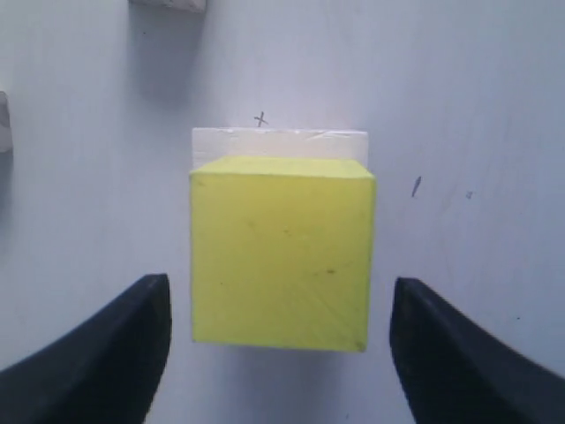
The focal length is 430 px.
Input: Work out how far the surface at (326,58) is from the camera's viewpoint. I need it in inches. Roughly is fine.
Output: 10 inches
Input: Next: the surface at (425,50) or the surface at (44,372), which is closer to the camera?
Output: The surface at (44,372)
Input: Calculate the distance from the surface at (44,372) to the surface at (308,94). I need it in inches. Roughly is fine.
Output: 9 inches
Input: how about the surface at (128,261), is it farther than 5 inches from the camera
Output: Yep
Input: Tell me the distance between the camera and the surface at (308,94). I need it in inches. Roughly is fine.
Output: 11 inches
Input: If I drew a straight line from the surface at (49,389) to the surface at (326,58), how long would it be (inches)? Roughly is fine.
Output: 9 inches
